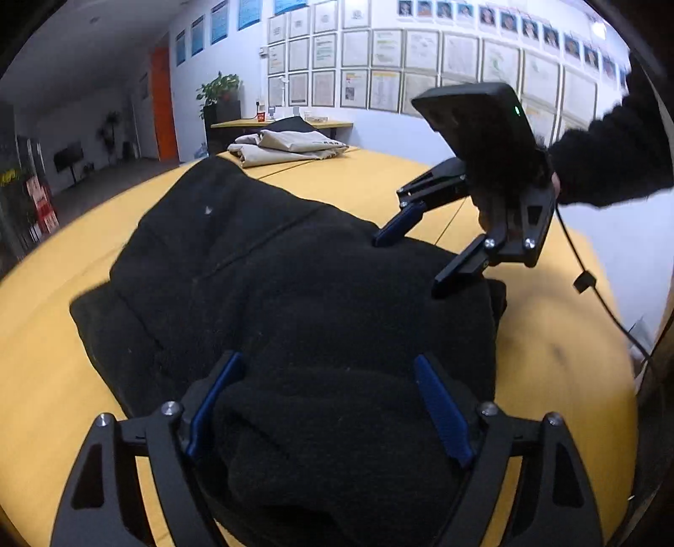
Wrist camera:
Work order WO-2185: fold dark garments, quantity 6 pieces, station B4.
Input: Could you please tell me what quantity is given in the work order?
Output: The quantity given in the work order is 6 pieces.
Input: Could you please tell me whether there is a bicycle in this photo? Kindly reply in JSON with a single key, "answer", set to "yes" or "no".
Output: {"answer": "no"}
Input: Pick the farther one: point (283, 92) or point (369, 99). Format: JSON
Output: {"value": "point (283, 92)"}
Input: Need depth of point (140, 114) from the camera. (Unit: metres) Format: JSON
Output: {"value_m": 3.41}
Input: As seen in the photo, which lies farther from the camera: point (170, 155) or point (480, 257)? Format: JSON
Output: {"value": "point (170, 155)"}
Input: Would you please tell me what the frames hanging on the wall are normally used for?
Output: Displaying certificates or documents
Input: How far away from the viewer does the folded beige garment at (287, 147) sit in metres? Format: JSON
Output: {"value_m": 0.59}
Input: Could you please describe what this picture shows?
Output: Two black grippers with blue pads are being used on a piece of dark cloth lying on a yellow surface, in a room with framed documents on the wall.
